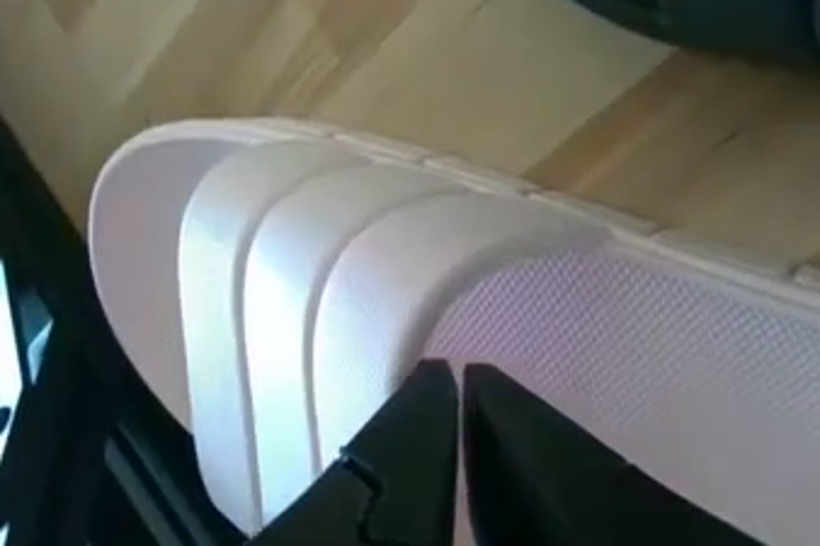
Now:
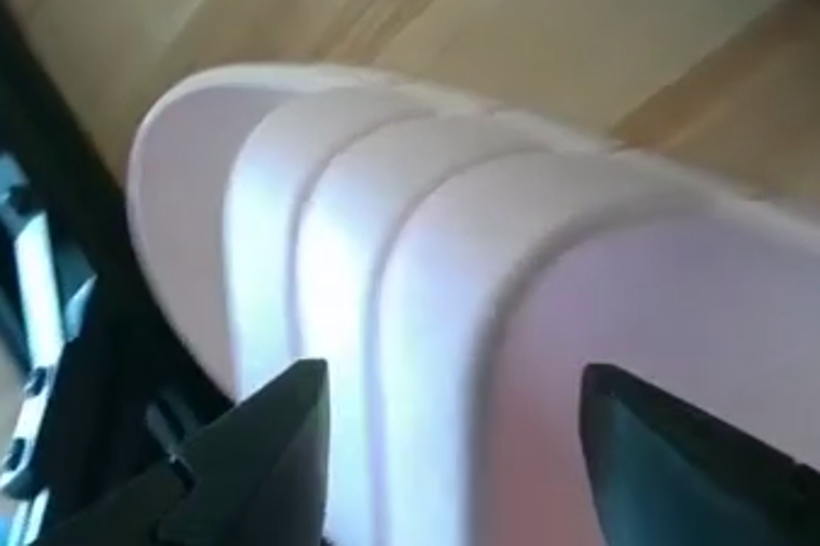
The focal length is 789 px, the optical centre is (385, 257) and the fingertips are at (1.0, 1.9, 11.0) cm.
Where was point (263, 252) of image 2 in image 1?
[209, 288]
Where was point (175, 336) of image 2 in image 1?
[131, 371]
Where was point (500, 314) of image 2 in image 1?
[419, 338]
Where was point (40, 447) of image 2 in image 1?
[0, 485]
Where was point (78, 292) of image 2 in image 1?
[38, 335]
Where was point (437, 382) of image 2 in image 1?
[365, 403]
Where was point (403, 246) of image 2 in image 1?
[335, 279]
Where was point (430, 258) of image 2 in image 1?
[359, 289]
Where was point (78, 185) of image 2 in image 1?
[38, 235]
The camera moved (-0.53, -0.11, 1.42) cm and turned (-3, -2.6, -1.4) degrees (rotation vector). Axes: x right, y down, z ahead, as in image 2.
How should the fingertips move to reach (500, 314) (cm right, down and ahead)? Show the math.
Match in image 1: (419, 338)
Lens distortion: small
With the camera's turn undone = (419, 338) rotated by (3, 2.6, 1.4) degrees = (453, 298)
Disparity in x = 453 - 500 = -47 px
Pixels from centre = 453 - 385 = 68 px
Depth = (focal length * move right - pixels from centre * move ahead) / disparity = (789 * (-0.53) - 68 * 1.42) / (-47) = (-418.17 - 96.56) / (-47) = -514.73 / (-47) = 11.0 cm
Right of the camera = (x - centre x) * depth / focal length = (500 - 385) * 11.0 / 789 = 1.6 cm
Down from the camera = (y - centre y) * depth / focal length = (314 - 257) * 11.0 / 789 = 0.8 cm
From the fingertips = (right, down, depth) - fingertips = (1.6, 0.8, 11.0) - (1.0, 1.9, 11.0) = (0.6, -1.1, 0.0) cm
Would the fingertips close on that exact spot? maybe
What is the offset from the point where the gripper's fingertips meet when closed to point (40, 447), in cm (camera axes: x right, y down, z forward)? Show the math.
Match in image 1: (0, 485)
Lens distortion: small
With the camera's turn undone = (0, 485) rotated by (3, 2.6, 1.4) degrees = (43, 428)
Disparity in y = 428 - 447 = -19 px
Pixels from centre = 428 - 257 = 171 px
Depth = (focal length * move down - pixels from centre * move ahead) / disparity = (789 * (-0.11) - 171 * 1.42) / (-19) = (-86.79 - 242.82) / (-19) = -329.61 / (-19) = 17.3 cm
Right of the camera = (x - centre x) * depth / focal length = (40 - 385) * 17.3 / 789 = -7.6 cm
Down from the camera = (y - centre y) * depth / focal length = (447 - 257) * 17.3 / 789 = 4.2 cm
From the fingertips = (right, down, depth) - fingertips = (-7.6, 4.2, 17.3) - (1.0, 1.9, 11.0) = (-8.6, 2.3, 6.3) cm
Would the fingertips close on that exact spot? no
